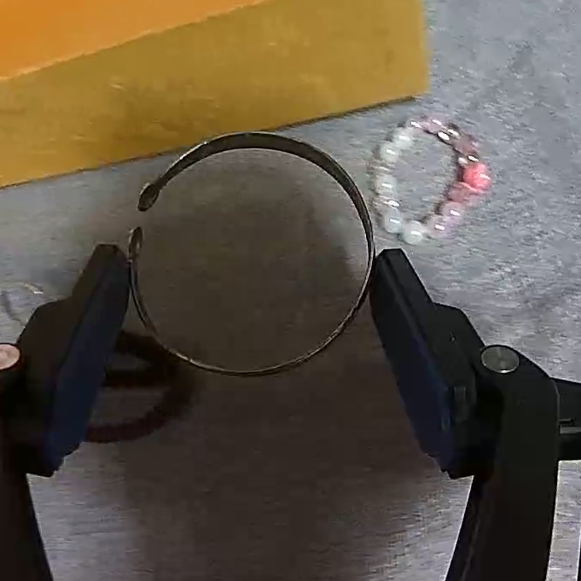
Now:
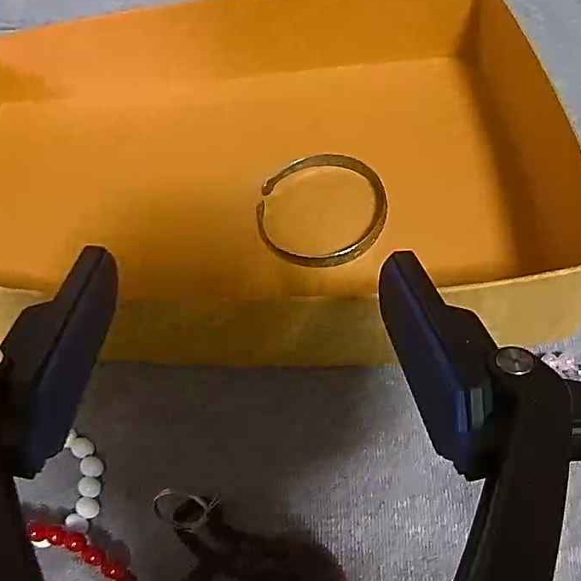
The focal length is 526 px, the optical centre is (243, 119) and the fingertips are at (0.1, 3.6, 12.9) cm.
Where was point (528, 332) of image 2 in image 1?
[365, 74]
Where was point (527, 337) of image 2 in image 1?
[372, 85]
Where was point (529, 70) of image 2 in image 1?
out of view
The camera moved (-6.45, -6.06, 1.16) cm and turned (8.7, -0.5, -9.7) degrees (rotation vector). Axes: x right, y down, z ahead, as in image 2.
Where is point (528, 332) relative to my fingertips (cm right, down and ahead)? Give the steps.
Match in image 1: (365, 74)
Lens distortion: too large to triangulate
Estimated depth ≈ 16.6 cm
Right of the camera ≈ 10.8 cm
Down from the camera ≈ 8.1 cm
Offset = (right, down, depth) - fingertips = (10.8, 8.1, 16.6) - (0.1, 3.6, 12.9) = (10.7, 4.5, 3.7) cm
Would the fingertips close on that exact spot? no
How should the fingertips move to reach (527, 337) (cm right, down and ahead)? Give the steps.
Match in image 1: (372, 85)
Lens distortion: too large to triangulate
Estimated depth ≈ 17.0 cm
Right of the camera ≈ 11.1 cm
Down from the camera ≈ 8.5 cm
Offset = (right, down, depth) - fingertips = (11.1, 8.5, 17.0) - (0.1, 3.6, 12.9) = (11.0, 4.9, 4.1) cm
Would the fingertips close on that exact spot? no
